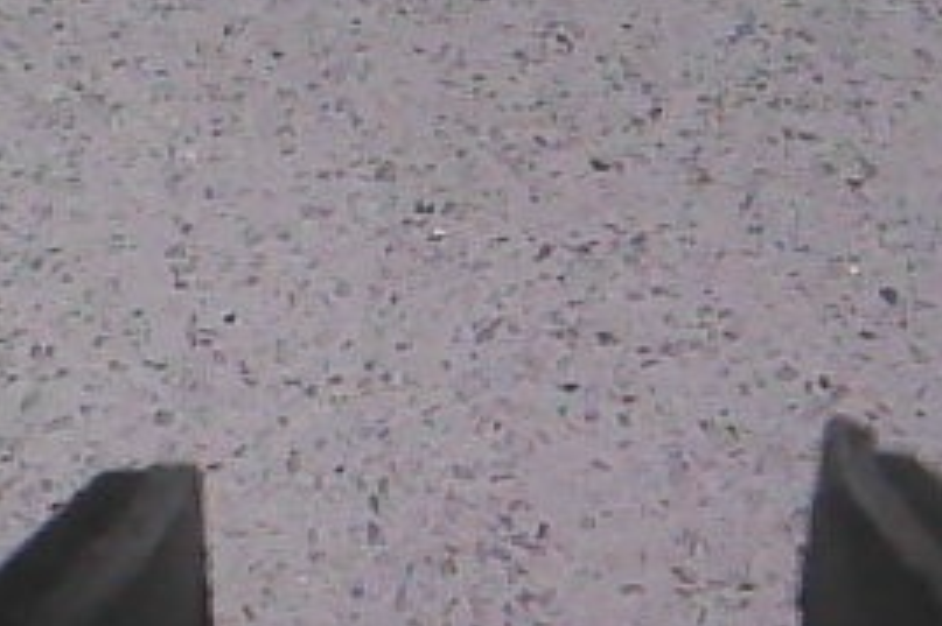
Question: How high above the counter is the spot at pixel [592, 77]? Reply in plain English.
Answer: Its height is 0 millimeters.

